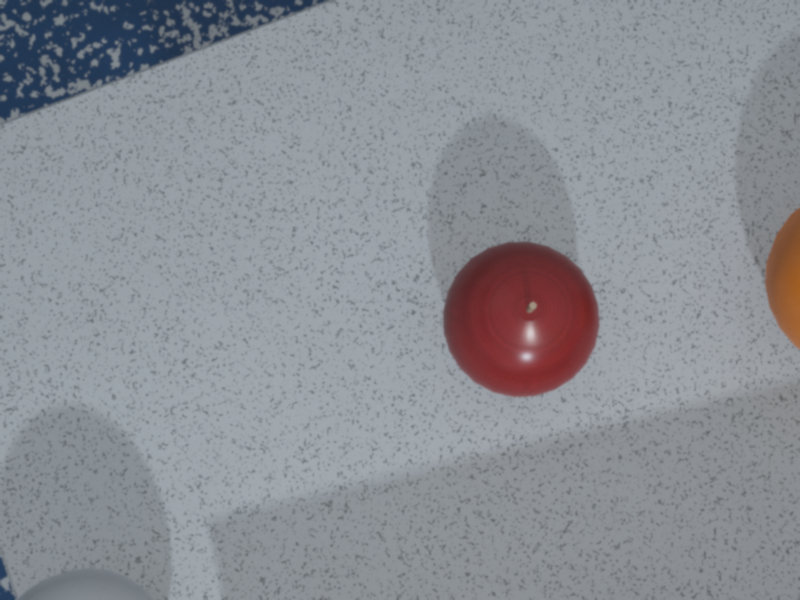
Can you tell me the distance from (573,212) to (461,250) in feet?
0.168

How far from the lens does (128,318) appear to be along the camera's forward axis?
422 mm

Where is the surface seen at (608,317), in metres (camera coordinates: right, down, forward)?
(0.089, 0.007, 0.421)

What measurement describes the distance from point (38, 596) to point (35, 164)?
0.184 metres

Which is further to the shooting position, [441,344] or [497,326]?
[441,344]

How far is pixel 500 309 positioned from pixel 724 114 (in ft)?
0.496

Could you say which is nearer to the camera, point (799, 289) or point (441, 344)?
point (799, 289)

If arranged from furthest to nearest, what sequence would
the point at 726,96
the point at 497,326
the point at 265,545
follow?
the point at 726,96
the point at 265,545
the point at 497,326

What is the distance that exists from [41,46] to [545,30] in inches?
38.84

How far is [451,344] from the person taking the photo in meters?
0.384

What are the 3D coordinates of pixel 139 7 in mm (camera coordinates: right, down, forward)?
(-331, -372, 1263)

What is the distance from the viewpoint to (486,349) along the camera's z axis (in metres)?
0.369

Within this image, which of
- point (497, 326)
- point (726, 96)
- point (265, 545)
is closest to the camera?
point (497, 326)

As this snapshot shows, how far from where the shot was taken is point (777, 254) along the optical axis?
1.263 ft

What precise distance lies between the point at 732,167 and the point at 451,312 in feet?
0.486

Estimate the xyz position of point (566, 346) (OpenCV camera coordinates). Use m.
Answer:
(0.062, 0.017, 0.368)

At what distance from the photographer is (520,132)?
433 mm

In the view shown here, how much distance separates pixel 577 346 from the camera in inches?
14.61

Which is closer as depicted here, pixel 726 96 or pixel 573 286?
pixel 573 286

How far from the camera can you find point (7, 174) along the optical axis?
431 millimetres

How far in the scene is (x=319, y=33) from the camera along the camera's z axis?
17.33 inches

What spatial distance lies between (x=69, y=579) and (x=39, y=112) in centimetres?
20.2

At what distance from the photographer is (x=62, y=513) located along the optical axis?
0.410m
